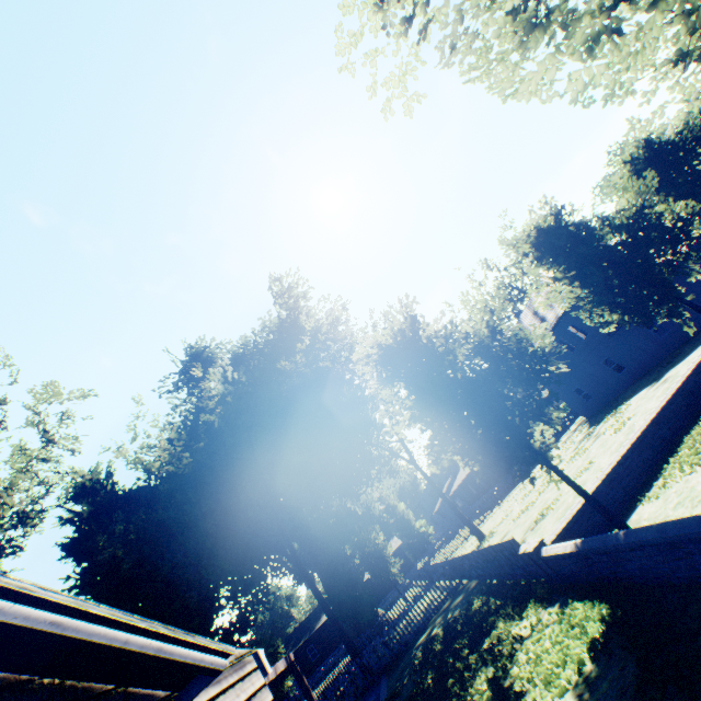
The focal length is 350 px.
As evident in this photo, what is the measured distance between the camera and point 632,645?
195 inches

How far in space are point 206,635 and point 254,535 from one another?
386 inches

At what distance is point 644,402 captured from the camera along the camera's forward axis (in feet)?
58.1

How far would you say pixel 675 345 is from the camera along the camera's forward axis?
22.9 metres

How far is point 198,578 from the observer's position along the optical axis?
84.0ft

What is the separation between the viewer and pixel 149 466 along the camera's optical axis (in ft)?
64.4

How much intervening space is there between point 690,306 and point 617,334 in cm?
1817

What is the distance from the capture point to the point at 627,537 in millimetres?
5605

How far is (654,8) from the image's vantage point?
2336 millimetres

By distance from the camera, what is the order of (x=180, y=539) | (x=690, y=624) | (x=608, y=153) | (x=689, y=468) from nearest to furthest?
(x=690, y=624) < (x=689, y=468) < (x=180, y=539) < (x=608, y=153)

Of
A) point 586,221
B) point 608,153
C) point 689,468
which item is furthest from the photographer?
point 608,153

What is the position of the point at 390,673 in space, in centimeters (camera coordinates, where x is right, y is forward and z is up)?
(182, 1598, -1471)

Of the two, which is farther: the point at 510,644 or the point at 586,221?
the point at 586,221

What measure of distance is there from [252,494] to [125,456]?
901 centimetres

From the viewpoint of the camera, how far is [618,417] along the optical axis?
19.9 metres

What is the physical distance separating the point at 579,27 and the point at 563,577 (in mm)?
10255

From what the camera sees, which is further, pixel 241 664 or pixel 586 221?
pixel 586 221

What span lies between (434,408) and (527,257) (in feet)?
23.8

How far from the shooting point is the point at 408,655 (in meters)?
15.9

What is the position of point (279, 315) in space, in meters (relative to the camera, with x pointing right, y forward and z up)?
(-7.97, 39.53, 3.89)

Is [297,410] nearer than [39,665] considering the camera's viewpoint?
No

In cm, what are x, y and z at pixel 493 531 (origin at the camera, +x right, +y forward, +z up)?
(986, 2417, -1250)

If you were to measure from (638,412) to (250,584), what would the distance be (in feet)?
122
